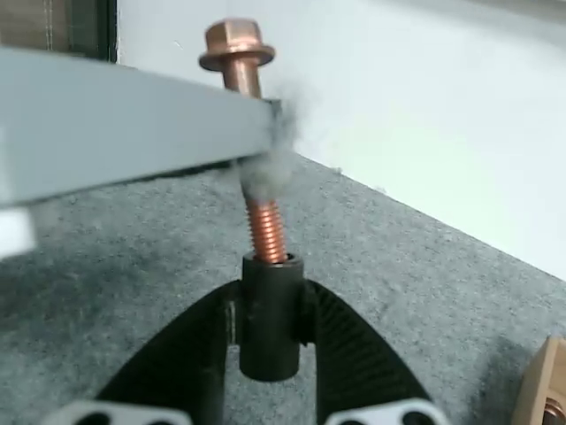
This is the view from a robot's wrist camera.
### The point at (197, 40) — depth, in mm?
I'd estimate 575 millimeters.

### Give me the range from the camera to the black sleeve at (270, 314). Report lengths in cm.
Around 11.9 centimeters.

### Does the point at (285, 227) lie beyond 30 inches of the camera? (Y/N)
N

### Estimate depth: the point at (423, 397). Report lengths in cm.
Close to 8.0 centimeters.

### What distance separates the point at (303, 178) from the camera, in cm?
That's 48.1 centimeters.

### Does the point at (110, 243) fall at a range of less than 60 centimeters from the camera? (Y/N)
Y

